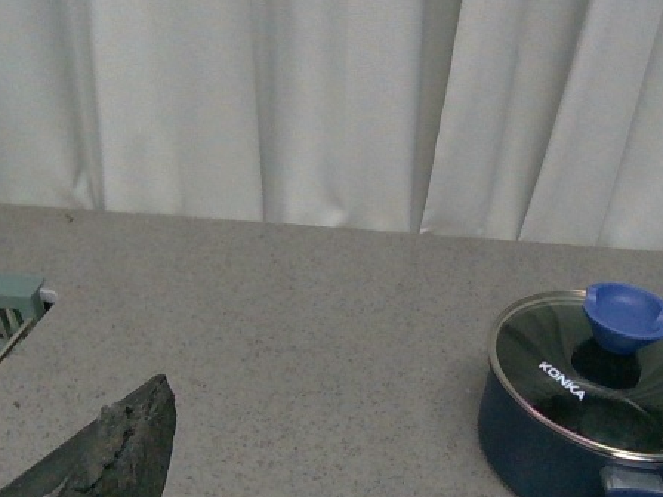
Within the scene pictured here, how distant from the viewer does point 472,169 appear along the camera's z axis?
690 mm

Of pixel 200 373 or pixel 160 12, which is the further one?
pixel 160 12

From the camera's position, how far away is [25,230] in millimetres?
717

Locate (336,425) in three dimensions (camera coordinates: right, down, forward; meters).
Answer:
(0.004, 0.140, 0.459)

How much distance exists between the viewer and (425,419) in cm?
46.8

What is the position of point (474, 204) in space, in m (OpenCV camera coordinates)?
(0.175, -0.053, 0.719)

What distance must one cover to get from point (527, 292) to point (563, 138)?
6.95 inches

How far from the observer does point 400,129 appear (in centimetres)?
67.5

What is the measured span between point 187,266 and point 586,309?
430mm

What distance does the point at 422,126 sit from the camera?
27.13 inches

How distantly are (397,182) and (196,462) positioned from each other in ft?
1.344

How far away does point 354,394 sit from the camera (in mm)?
491

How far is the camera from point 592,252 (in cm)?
72.5

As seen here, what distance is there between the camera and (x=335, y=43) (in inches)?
25.41

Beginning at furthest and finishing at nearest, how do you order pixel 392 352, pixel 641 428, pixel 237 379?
pixel 392 352 → pixel 237 379 → pixel 641 428

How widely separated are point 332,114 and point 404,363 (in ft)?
1.005

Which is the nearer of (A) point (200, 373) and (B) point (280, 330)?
(A) point (200, 373)

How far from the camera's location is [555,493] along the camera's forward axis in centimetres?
37.5

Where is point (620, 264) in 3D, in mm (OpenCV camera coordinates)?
(354, 19, 703)

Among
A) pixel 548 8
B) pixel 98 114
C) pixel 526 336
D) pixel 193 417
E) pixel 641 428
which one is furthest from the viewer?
pixel 98 114

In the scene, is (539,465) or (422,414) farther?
(422,414)

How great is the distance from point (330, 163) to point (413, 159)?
0.322ft
